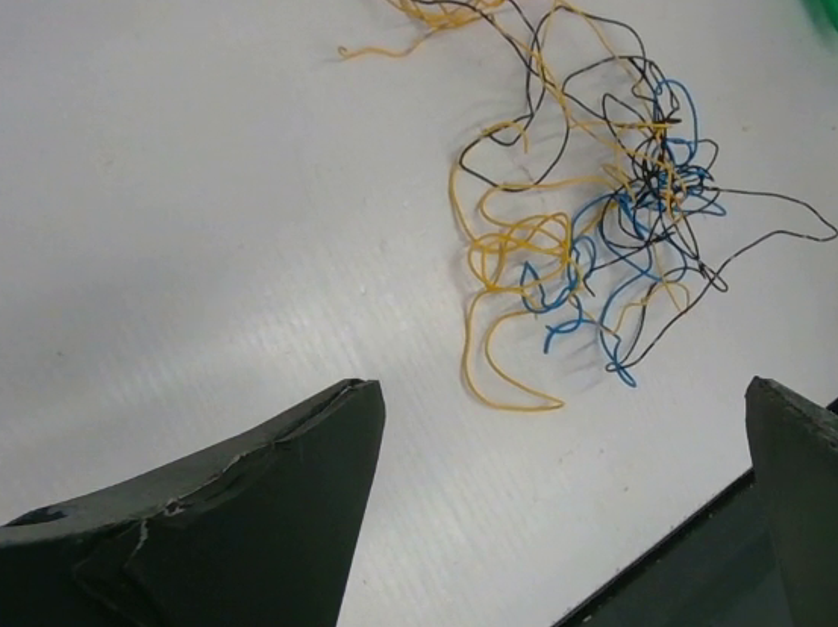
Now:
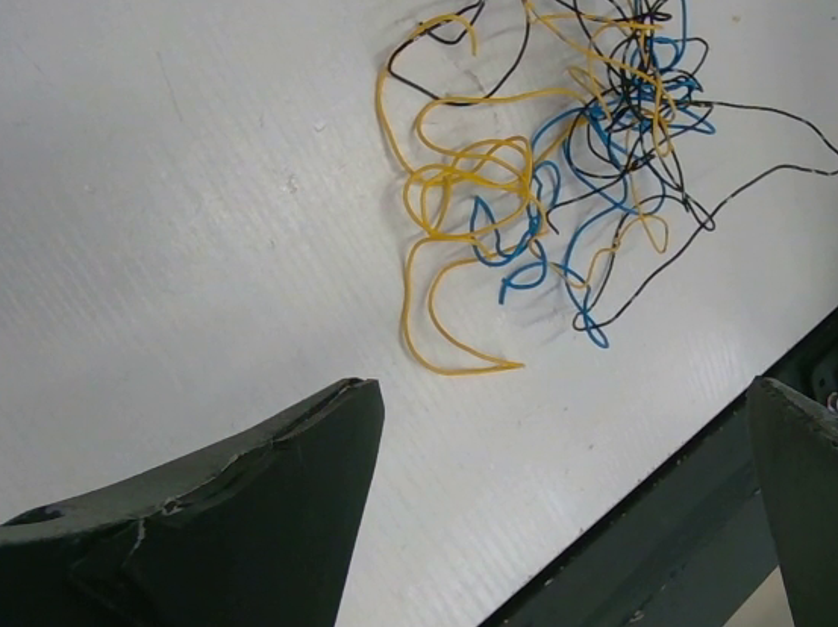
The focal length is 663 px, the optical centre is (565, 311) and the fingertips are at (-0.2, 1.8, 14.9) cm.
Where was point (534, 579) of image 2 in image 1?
[571, 614]
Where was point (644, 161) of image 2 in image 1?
[665, 235]
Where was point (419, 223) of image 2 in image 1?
[479, 278]
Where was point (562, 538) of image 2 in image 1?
[600, 574]
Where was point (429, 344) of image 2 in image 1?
[484, 381]
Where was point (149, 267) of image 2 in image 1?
[270, 304]
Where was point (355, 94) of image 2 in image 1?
[434, 182]
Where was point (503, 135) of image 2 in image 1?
[549, 212]
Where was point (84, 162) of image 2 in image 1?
[235, 226]
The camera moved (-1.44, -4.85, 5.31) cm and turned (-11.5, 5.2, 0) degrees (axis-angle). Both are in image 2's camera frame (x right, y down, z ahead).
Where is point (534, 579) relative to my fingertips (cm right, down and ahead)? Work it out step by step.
Match in image 1: (571, 614)
Lens distortion: small
Corrected for the turn = (571, 614) rotated by (11.5, -5.2, 0) degrees = (512, 465)
Disparity in y = 465 - 579 = -114 px
Pixels from centre = 465 - 311 = 154 px
Depth = (focal length × move down - pixels from centre × move ahead) / disparity = (663 × (-4.85) - 154 × 5.31) / (-114) = (-3215.55 - 817.74) / (-114) = -4033.29 / (-114) = 35.4 cm
Right of the camera = (x - centre x) × depth / focal length = (534 - 565) × 35.4 / 663 = -1.7 cm
Down from the camera = (y - centre y) × depth / focal length = (579 - 311) × 35.4 / 663 = 14.3 cm
From the fingertips = (right, down, depth) - fingertips = (-1.7, 14.3, 35.4) - (-0.2, 1.8, 14.9) = (-1.5, 12.5, 20.5) cm
Would the fingertips close on that exact spot? no
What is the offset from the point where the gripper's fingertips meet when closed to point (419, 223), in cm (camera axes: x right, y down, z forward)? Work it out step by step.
Match in image 1: (479, 278)
Lens distortion: small
Corrected for the turn = (479, 278) rotated by (11.5, -5.2, 0) degrees = (413, 140)
Disparity in y = 140 - 223 = -83 px
Pixels from centre = 140 - 311 = -171 px
Depth = (focal length × move down - pixels from centre × move ahead) / disparity = (663 × (-4.85) - (-171) × 5.31) / (-83) = (-3215.55 - (-908.01)) / (-83) = -2307.54 / (-83) = 27.8 cm
Right of the camera = (x - centre x) × depth / focal length = (419 - 565) × 27.8 / 663 = -6.1 cm
Down from the camera = (y - centre y) × depth / focal length = (223 - 311) × 27.8 / 663 = -3.7 cm
From the fingertips = (right, down, depth) - fingertips = (-6.1, -3.7, 27.8) - (-0.2, 1.8, 14.9) = (-5.9, -5.5, 12.9) cm
Would the fingertips close on that exact spot? no
